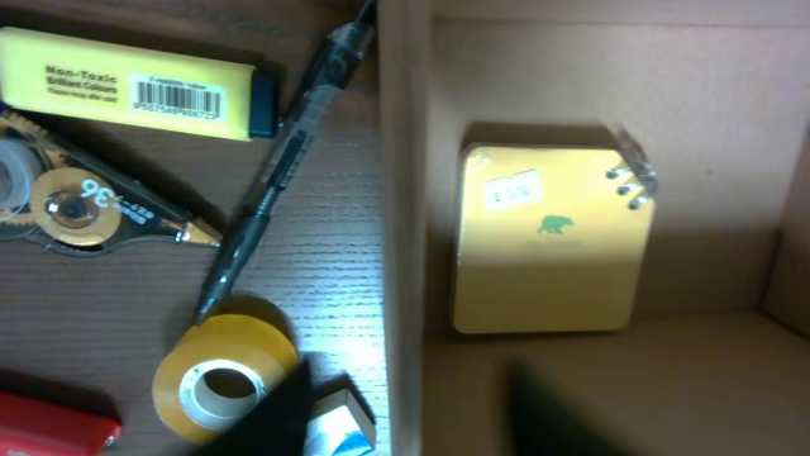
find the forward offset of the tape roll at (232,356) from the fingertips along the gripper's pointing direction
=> Approx. 5.2 cm.
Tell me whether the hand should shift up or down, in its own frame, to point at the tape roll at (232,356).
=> Down.
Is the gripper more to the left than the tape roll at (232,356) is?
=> No.
